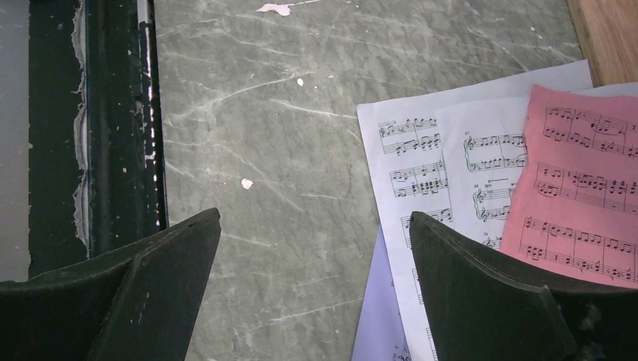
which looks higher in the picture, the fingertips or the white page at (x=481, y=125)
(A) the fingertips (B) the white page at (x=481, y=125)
B
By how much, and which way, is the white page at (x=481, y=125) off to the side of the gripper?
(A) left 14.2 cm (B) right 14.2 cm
B
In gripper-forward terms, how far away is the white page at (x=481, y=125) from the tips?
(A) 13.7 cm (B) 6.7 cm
A
